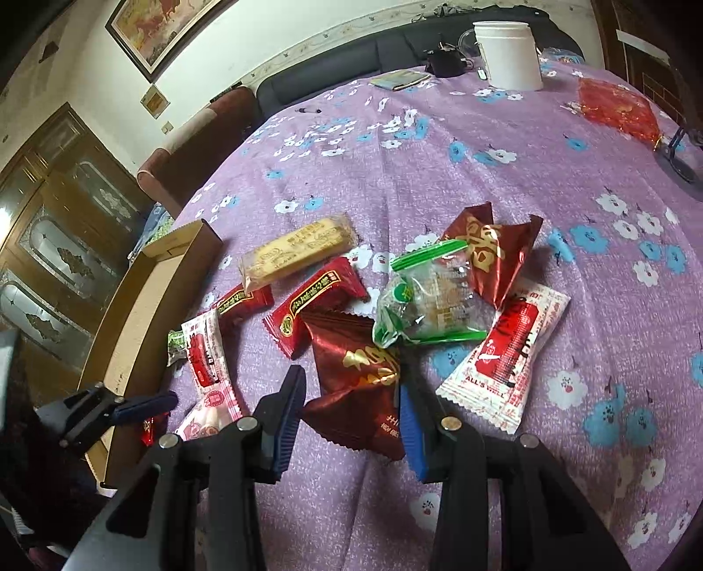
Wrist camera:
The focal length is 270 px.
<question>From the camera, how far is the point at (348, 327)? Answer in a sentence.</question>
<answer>The estimated depth of the point at (348, 327) from the camera is 12.4 centimeters.</answer>
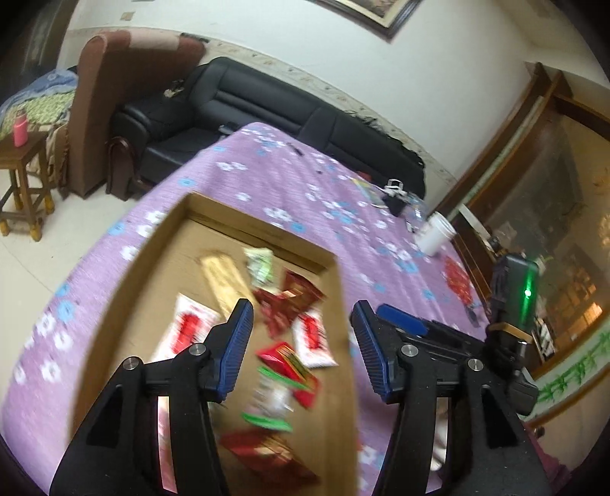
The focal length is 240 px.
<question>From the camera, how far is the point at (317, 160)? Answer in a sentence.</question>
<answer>The estimated depth of the point at (317, 160) from the camera is 64.0 centimeters.</answer>
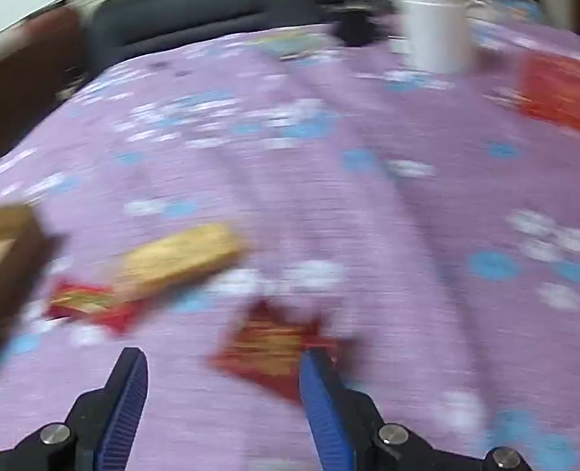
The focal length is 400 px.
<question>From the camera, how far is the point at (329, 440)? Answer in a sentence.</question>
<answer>The estimated depth of the point at (329, 440) from the camera is 8.4 centimeters.</answer>
